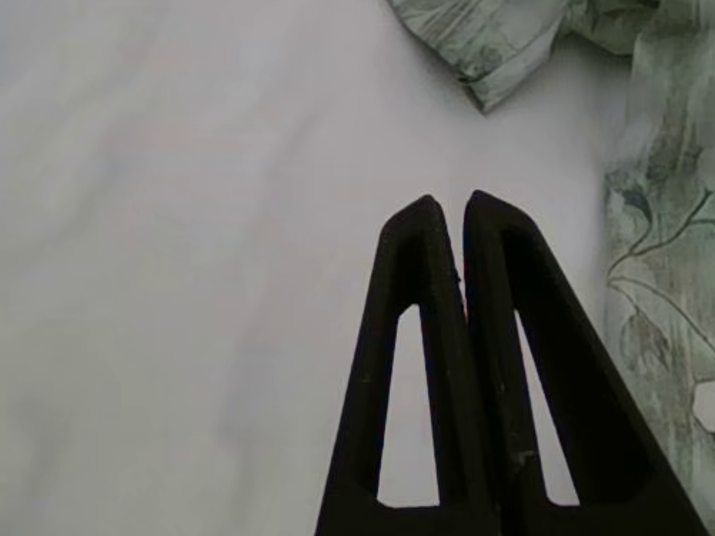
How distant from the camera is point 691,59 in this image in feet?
1.023

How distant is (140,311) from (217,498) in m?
0.068

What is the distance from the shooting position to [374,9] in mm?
376

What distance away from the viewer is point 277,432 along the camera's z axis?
28.5 cm

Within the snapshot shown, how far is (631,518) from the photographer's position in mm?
79

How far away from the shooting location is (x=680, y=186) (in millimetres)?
328

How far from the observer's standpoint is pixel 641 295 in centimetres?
29.9

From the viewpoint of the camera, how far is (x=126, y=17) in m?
0.371

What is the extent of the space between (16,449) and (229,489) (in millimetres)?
66

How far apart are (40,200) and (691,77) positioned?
22.8 cm

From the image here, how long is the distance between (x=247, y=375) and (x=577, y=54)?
18.1 centimetres

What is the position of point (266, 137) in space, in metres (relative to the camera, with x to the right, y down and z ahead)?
(-0.033, -0.048, 0.341)

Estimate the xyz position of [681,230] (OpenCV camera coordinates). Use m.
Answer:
(0.114, -0.013, 0.324)

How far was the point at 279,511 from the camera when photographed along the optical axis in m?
0.274

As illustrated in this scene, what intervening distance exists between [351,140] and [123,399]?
0.125 m

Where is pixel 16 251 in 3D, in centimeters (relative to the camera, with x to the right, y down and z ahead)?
(-11.5, -0.5, 31.4)

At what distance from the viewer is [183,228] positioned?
1.050 feet

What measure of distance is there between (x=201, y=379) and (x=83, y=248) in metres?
0.065
